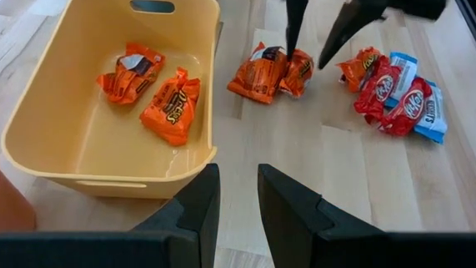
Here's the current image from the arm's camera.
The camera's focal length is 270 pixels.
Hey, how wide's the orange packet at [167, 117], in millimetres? 46
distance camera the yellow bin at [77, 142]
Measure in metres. 0.256
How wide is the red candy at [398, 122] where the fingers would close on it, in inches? 1.0
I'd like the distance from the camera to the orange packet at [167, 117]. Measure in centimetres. 25.6
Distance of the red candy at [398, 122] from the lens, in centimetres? 27.9
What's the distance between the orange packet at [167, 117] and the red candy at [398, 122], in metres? 0.238
